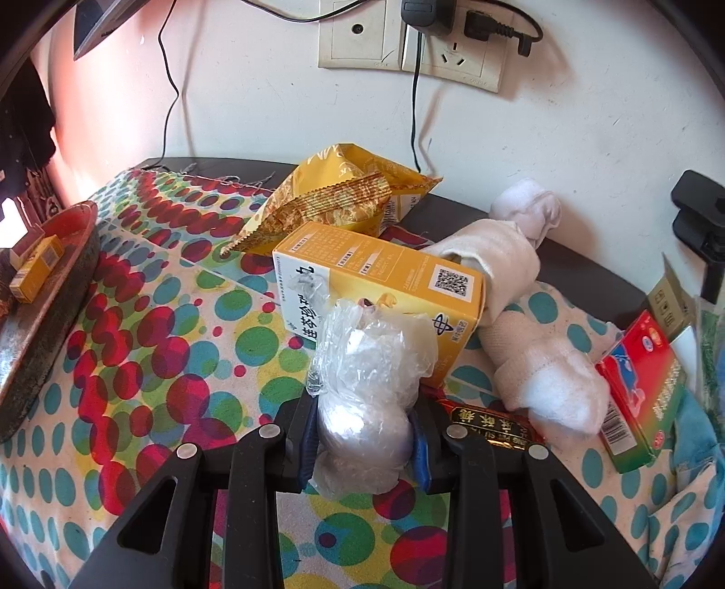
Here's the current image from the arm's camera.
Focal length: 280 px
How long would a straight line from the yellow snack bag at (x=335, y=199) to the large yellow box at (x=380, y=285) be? 5.5 centimeters
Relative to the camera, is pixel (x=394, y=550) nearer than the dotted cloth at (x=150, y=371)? yep
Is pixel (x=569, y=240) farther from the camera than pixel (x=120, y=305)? yep
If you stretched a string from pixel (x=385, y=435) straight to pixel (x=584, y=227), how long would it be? 27.6 centimeters
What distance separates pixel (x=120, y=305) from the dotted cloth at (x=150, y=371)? 7.4 centimeters
